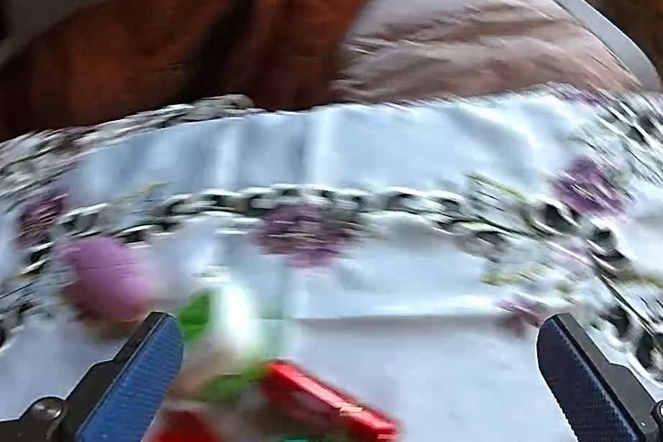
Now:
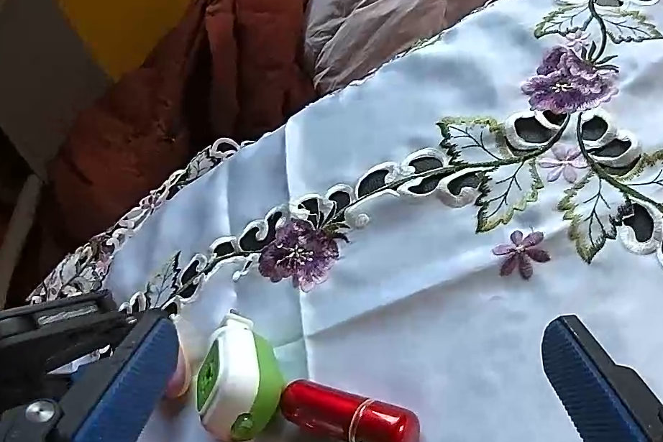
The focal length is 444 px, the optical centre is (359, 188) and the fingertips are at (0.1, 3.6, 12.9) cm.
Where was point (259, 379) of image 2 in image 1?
[247, 347]
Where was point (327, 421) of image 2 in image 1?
[308, 408]
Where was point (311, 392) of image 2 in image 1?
[298, 376]
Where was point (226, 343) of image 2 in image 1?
[224, 301]
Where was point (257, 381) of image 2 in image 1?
[245, 349]
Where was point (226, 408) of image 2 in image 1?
[205, 367]
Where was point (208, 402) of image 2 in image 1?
[188, 351]
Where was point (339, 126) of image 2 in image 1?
[371, 137]
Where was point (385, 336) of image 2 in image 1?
[377, 345]
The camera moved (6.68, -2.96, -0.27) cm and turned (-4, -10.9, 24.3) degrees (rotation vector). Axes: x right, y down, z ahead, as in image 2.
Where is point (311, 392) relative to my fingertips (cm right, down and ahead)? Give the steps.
Same point in image 1: (298, 376)
Lens distortion: large, but it has little effect on this depth
With the camera's turn undone = (298, 376) rotated by (4, 10.9, -24.3) degrees = (456, 333)
Parallax in x = 456 - 311 = 145 px
Pixels from centre = 456 - 359 = 97 px
Depth = (focal length * move right - pixels from centre * move ahead) / parallax = (444 * 6.68 - 97 * (-0.27)) / 145 = (2965.92 - (-26.19)) / 145 = 2992.11 / 145 = 20.6 cm
Right of the camera ≈ -2.4 cm
Down from the camera ≈ 10.3 cm
From the fingertips = (right, down, depth) - fingertips = (-2.4, 10.3, 20.6) - (0.1, 3.6, 12.9) = (-2.5, 6.7, 7.7) cm
Would the fingertips close on that exact spot? no
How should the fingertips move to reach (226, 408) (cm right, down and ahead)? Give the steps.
Same point in image 1: (205, 367)
Lens distortion: too large to triangulate
Estimated depth ≈ 18.7 cm
Right of the camera ≈ -6.4 cm
Down from the camera ≈ 10.6 cm
From the fingertips = (right, down, depth) - fingertips = (-6.4, 10.6, 18.7) - (0.1, 3.6, 12.9) = (-6.5, 7.0, 5.8) cm
Would the fingertips close on that exact spot? no
